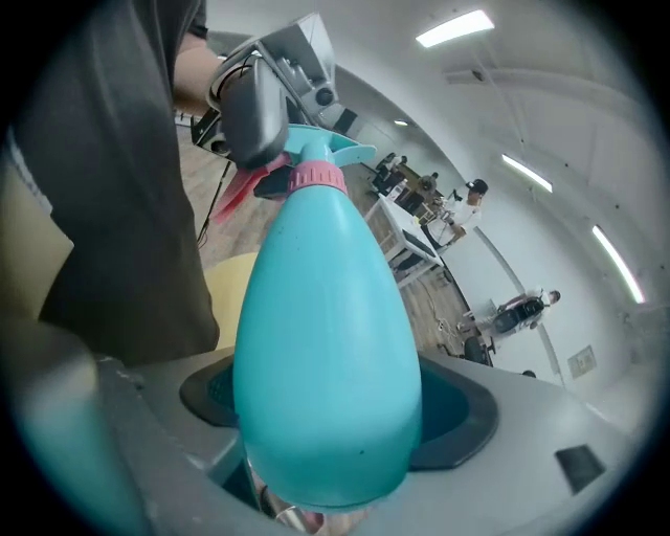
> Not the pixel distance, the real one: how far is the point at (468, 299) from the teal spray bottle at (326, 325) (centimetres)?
539 cm
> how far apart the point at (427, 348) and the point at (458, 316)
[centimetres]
198 cm
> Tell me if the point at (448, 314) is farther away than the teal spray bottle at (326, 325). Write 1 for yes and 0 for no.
1
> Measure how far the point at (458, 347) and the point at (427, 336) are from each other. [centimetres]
107 cm
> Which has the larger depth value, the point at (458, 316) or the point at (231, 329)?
The point at (458, 316)
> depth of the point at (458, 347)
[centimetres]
233 cm
